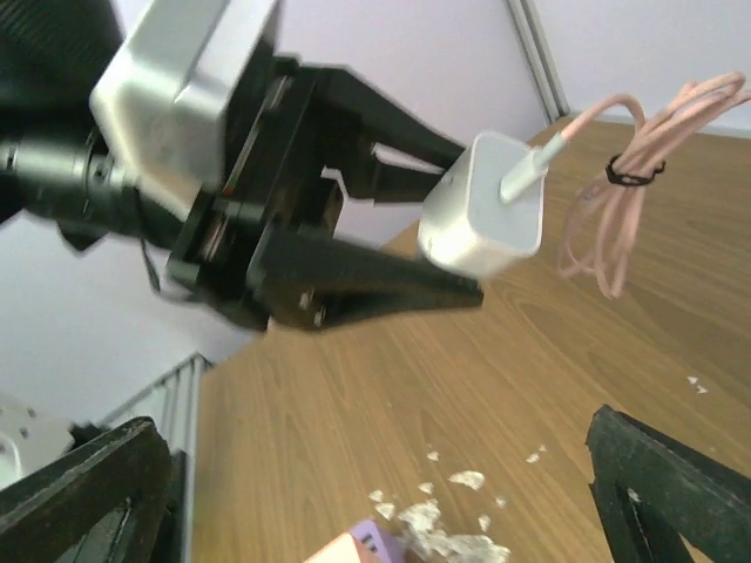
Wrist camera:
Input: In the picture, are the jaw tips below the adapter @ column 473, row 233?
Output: yes
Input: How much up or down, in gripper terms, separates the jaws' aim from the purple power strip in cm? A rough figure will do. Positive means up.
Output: -23
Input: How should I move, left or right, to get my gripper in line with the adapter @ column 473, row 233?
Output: right
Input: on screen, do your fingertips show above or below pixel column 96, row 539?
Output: above
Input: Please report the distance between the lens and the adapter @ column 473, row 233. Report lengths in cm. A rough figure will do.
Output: 14
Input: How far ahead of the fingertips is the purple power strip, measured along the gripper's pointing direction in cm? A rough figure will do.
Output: 14
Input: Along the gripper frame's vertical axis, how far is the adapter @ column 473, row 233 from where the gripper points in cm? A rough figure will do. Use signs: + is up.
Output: 2
